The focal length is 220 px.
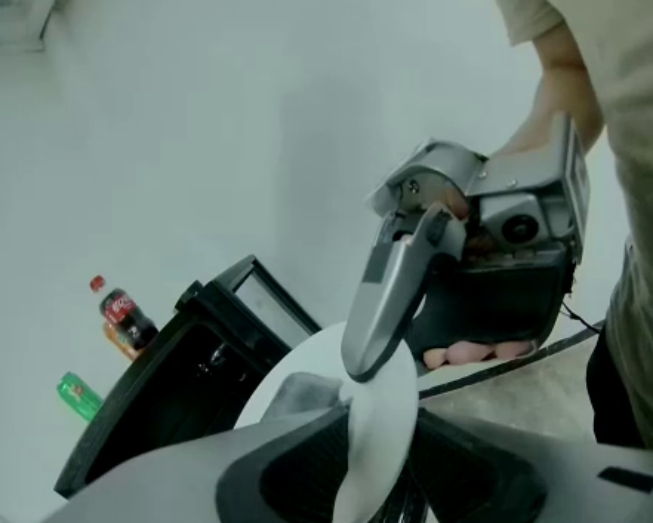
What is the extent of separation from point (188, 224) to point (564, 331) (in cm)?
149.6

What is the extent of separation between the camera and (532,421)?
47.8 cm

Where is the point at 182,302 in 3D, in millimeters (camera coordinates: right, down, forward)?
(-230, 57, 337)

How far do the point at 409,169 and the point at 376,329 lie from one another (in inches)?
3.65

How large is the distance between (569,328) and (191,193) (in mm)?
1488

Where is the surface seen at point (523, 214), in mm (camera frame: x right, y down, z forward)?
(85, -25, 76)

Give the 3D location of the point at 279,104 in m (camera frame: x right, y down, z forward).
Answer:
(-0.132, -0.399, 0.539)

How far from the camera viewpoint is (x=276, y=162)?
1.967 ft

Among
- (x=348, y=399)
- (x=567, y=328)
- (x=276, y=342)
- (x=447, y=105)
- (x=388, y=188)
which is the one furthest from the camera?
(x=567, y=328)

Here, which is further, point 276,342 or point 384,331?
point 276,342

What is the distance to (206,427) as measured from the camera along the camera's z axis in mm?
333

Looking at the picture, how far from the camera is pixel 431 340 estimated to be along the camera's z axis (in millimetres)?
102

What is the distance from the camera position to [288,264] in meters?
0.706

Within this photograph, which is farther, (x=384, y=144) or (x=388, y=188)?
(x=384, y=144)

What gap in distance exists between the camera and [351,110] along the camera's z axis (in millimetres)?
506

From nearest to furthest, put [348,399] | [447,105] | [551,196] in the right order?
[551,196] < [348,399] < [447,105]

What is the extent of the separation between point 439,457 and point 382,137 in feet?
1.961

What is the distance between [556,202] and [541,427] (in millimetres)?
995

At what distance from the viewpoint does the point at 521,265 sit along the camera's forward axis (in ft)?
0.284

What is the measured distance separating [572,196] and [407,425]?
0.122m

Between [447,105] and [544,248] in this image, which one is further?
[447,105]

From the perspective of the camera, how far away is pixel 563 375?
1.669ft

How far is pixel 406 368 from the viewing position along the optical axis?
88mm
